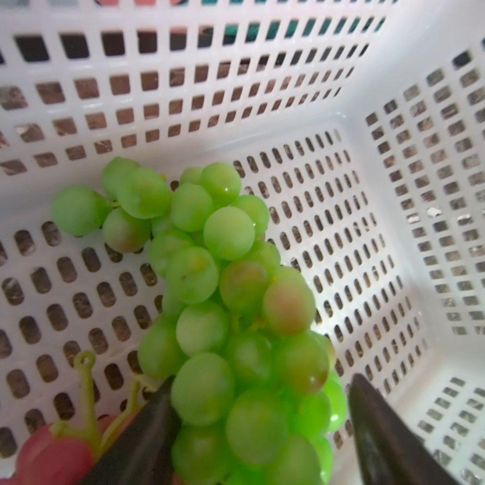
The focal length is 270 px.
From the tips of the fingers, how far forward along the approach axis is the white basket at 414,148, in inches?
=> 4.8 in
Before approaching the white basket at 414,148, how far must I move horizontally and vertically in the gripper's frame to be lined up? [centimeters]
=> Right 10.0 cm / up 5.5 cm
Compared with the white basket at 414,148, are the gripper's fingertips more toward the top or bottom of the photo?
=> Bottom
